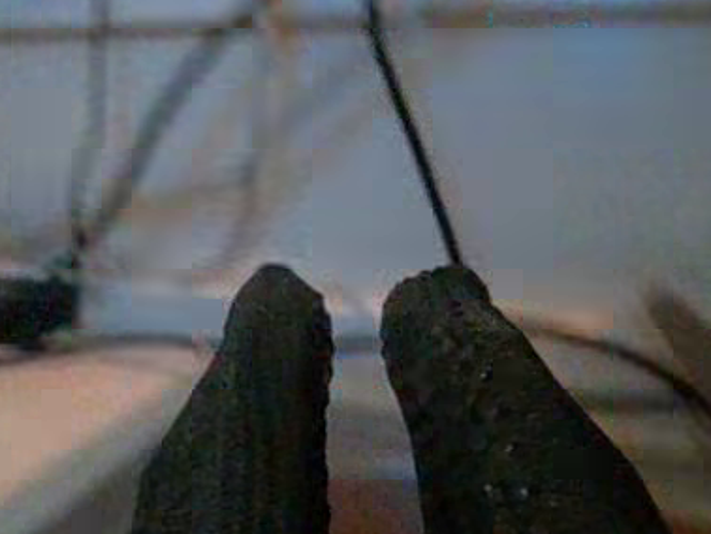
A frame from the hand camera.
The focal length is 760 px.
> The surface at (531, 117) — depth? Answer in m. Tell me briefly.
The estimated depth of the surface at (531, 117) from the camera is 0.366 m.
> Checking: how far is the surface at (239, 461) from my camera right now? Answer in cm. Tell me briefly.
The surface at (239, 461) has a depth from the camera of 6.5 cm.
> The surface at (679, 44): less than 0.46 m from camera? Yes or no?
Yes
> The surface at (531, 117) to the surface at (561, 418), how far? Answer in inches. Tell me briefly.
Between the surface at (531, 117) and the surface at (561, 418), the distance is 12.4 in.
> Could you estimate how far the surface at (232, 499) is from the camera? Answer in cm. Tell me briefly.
Along the camera's viewing axis, the surface at (232, 499) is 6.2 cm out.
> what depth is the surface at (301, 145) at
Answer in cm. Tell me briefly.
From the viewpoint of this photo, the surface at (301, 145) is 40.1 cm away.
